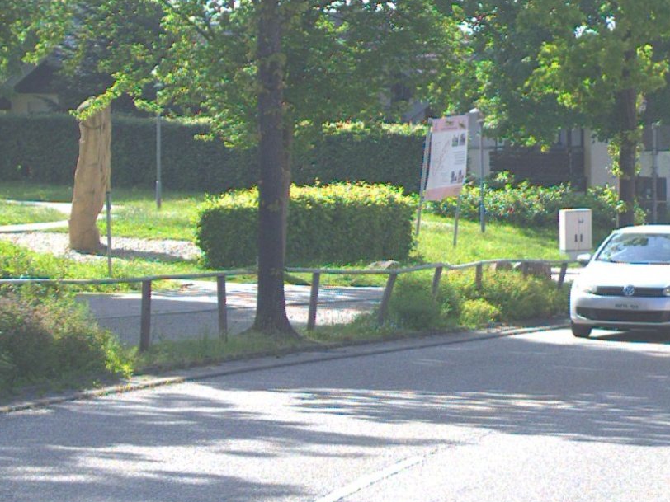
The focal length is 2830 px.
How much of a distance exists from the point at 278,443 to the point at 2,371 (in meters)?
3.81

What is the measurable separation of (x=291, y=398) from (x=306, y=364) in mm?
4519

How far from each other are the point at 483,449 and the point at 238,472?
7.52 ft

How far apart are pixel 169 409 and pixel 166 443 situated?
115 inches

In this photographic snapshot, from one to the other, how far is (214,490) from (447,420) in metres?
5.57

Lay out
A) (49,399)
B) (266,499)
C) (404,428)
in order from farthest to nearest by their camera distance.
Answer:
1. (49,399)
2. (404,428)
3. (266,499)

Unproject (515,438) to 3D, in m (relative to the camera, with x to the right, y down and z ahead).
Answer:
(1.25, 1.29, 19.52)

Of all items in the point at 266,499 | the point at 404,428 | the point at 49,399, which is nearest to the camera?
the point at 266,499

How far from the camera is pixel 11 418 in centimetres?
2030

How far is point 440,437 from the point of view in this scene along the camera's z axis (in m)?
19.5

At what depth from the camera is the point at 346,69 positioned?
51.9 meters

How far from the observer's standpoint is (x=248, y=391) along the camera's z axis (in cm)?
2367

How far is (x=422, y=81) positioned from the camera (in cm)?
4895

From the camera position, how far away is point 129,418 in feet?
67.5

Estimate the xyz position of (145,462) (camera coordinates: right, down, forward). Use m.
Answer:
(-1.15, 1.28, 17.18)

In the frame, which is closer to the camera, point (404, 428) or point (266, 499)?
point (266, 499)

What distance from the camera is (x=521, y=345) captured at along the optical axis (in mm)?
32505

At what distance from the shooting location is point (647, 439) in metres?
19.7

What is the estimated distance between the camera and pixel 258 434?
19.4 meters

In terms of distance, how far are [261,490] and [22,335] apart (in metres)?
6.69

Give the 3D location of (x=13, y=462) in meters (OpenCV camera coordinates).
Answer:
(-1.93, 1.26, 17.01)

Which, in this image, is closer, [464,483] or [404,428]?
[464,483]
